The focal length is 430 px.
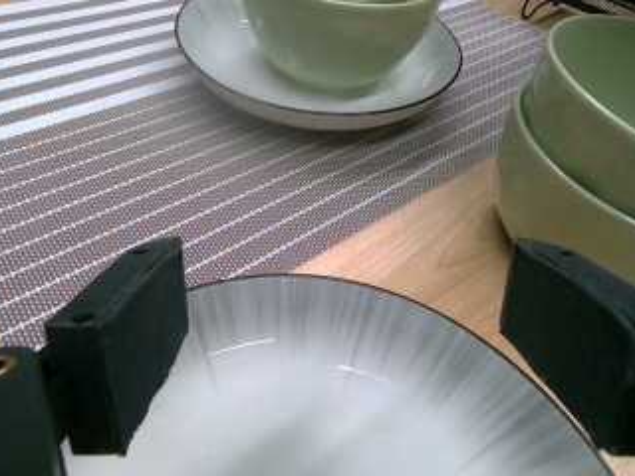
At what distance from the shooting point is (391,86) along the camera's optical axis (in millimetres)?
284

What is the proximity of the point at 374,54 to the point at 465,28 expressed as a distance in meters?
0.190

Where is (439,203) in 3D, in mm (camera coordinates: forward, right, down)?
(234, 65, -19)

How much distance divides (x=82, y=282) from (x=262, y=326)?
0.278 feet

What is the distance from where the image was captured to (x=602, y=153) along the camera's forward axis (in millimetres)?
145

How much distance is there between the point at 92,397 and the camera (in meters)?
0.064

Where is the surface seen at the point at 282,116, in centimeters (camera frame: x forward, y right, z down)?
(22.3, -1.8, -6.3)

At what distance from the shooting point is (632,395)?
67mm

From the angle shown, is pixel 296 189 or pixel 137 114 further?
pixel 137 114

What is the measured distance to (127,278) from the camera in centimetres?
7.5

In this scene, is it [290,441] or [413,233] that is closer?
[290,441]

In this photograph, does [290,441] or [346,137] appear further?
[346,137]

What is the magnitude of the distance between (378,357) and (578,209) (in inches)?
3.57

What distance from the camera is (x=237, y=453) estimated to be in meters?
0.137

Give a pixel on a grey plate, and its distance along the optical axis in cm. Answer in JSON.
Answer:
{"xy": [320, 395], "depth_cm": 14.9}

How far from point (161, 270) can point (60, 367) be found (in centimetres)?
2.4

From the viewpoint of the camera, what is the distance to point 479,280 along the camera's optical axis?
20.4 cm

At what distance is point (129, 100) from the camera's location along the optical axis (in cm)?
25.3
